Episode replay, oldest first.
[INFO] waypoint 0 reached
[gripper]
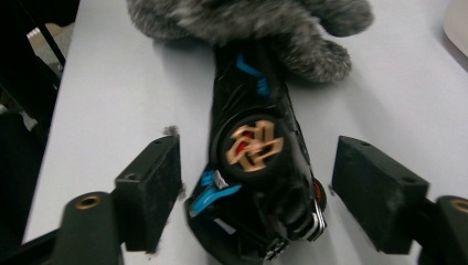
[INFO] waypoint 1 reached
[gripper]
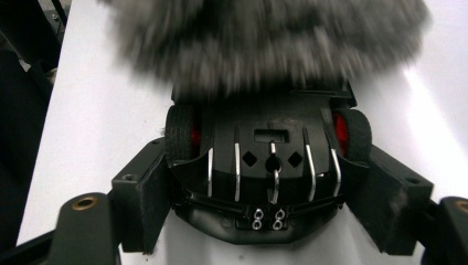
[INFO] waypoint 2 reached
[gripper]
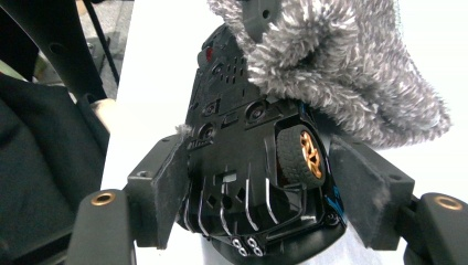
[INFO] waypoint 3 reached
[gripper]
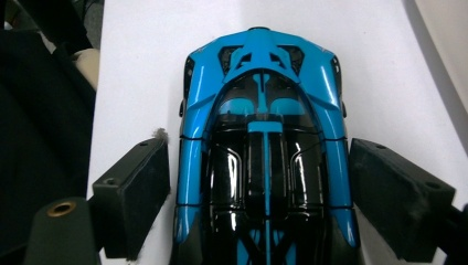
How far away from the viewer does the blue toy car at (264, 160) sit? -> approx. 6.8 cm
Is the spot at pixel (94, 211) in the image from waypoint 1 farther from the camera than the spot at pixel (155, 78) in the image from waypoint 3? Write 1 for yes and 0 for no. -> 0
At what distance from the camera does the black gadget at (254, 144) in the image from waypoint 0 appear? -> approx. 8.0 cm
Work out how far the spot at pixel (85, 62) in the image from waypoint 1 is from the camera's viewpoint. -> approx. 14.1 cm
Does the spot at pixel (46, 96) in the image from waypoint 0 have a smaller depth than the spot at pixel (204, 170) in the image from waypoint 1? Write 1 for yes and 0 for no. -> 0
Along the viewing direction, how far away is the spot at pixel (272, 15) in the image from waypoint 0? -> approx. 12.3 cm
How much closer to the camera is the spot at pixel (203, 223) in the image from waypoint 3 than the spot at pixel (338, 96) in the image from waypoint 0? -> 9.6 cm
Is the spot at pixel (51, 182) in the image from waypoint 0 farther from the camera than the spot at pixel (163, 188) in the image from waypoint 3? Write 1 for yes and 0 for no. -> 1
